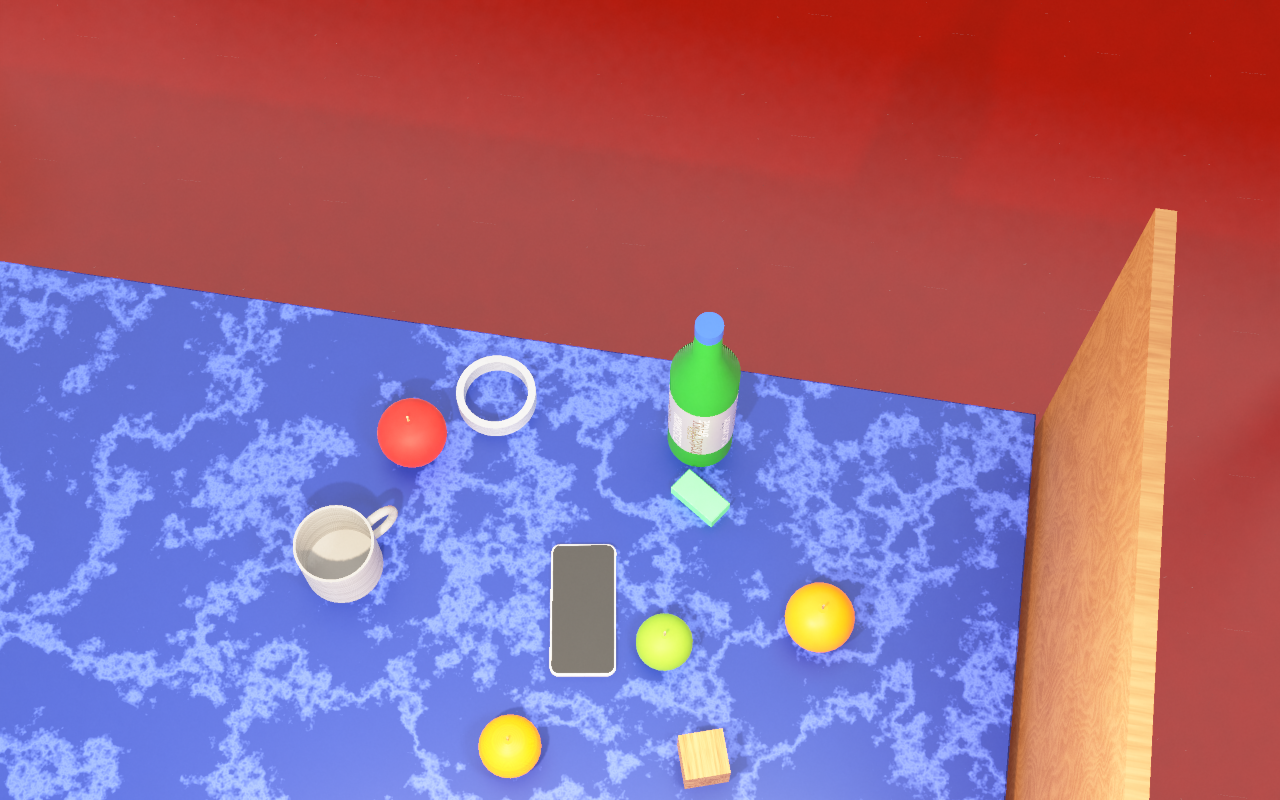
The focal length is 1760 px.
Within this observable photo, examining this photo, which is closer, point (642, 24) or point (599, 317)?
point (599, 317)

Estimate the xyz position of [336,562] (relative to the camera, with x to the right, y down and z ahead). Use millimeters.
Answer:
(-344, 184, 2001)

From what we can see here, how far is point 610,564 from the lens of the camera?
199.6 cm

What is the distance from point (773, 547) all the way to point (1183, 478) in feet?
3.696

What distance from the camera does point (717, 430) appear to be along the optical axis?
1.958 metres

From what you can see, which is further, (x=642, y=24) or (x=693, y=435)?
(x=642, y=24)

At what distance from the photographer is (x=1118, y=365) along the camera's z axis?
1709 millimetres

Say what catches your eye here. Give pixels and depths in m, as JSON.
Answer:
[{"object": "phone", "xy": [583, 610], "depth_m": 1.975}]

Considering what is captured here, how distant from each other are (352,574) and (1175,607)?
4.759 ft

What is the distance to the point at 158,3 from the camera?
3.236 m

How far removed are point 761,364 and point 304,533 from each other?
1163 mm

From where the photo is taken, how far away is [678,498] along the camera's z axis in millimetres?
2033

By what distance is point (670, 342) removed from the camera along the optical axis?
2965 mm

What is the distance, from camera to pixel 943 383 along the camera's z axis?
115.58 inches

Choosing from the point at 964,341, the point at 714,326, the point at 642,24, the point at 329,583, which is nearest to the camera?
the point at 714,326

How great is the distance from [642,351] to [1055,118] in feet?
2.841

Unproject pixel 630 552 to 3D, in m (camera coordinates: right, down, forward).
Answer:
(-0.011, 0.174, 2.011)

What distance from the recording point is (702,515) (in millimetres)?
2013
